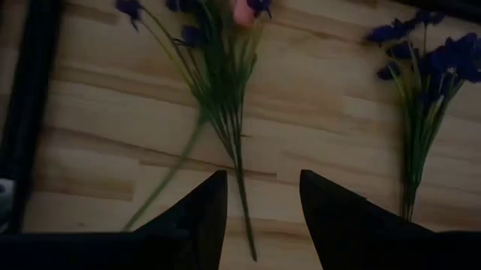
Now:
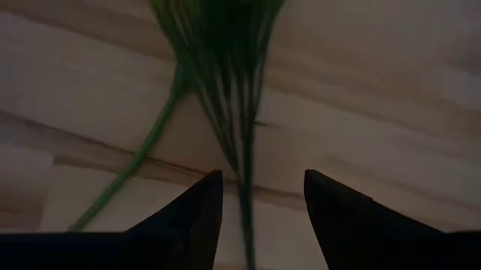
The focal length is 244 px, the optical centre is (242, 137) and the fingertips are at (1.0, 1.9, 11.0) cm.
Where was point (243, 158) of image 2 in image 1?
[236, 155]
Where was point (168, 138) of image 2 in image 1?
[197, 147]
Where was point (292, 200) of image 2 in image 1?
[270, 177]
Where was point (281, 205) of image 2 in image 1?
[261, 180]
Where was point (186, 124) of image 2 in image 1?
[206, 139]
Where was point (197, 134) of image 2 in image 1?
[212, 144]
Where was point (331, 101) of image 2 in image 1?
[283, 120]
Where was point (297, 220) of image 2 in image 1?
[272, 188]
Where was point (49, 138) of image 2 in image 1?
[135, 151]
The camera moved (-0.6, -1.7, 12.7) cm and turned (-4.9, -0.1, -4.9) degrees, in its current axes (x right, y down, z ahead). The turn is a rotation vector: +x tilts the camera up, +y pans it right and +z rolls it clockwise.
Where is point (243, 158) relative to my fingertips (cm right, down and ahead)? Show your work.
Match in image 1: (236, 155)
Lens distortion: small
With the camera's turn undone = (236, 155) rotated by (4.9, 0.1, 4.9) degrees = (236, 134)
Disparity in y = 134 − 158 = -24 px
Pixels from centre = 134 − 137 = -3 px
Depth = (focal length × move down − pixels from centre × move ahead) / disparity = (244 × (-1.7) − (-3) × 12.7) / (-24) = (-414.8 − (-38.1)) / (-24) = -376.7 / (-24) = 15.7 cm
Right of the camera = (x − centre x) × depth / focal length = (243 − 242) × 15.7 / 244 = 0.1 cm
Down from the camera = (y − centre y) × depth / focal length = (158 − 137) × 15.7 / 244 = 1.4 cm
Offset = (right, down, depth) − fingertips = (0.1, 1.4, 15.7) − (1.0, 1.9, 11.0) = (-0.9, -0.5, 4.7) cm
Would the fingertips close on that exact spot? no
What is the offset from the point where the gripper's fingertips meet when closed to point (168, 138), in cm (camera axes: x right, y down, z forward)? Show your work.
Match in image 1: (197, 147)
Lens distortion: small
With the camera's turn undone = (197, 147) rotated by (4.9, 0.1, 4.9) degrees = (198, 122)
Disparity in x = 198 − 168 = 30 px
Pixels from centre = 198 − 242 = -44 px
Depth = (focal length × move right − pixels from centre × move ahead) / disparity = (244 × (-0.6) − (-44) × 12.7) / 30 = (-146.4 − (-558.8)) / 30 = 412.4 / 30 = 13.7 cm
Right of the camera = (x − centre x) × depth / focal length = (168 − 242) × 13.7 / 244 = -4.2 cm
Down from the camera = (y − centre y) × depth / focal length = (138 − 137) × 13.7 / 244 = 0.1 cm
Offset = (right, down, depth) − fingertips = (-4.2, 0.1, 13.7) − (1.0, 1.9, 11.0) = (-5.2, -1.8, 2.7) cm
Would the fingertips close on that exact spot? no
